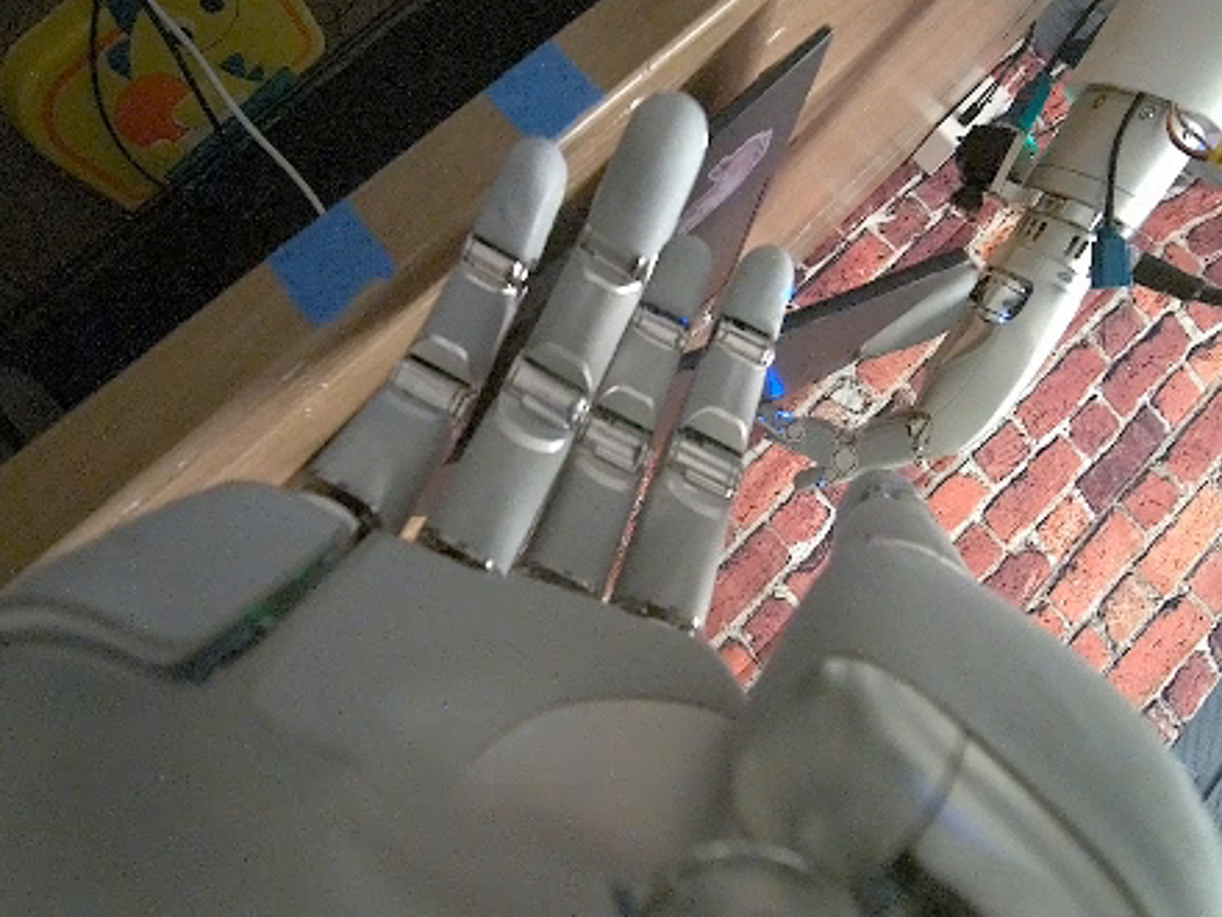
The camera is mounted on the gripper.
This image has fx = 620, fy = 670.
Input: Confirm or deny: the sticker at 334,259 is wider than 1 cm.
Output: Yes
Input: How far is the sticker at 334,259 from me, looking through this camera?
Output: I'd estimate 14.2 cm.
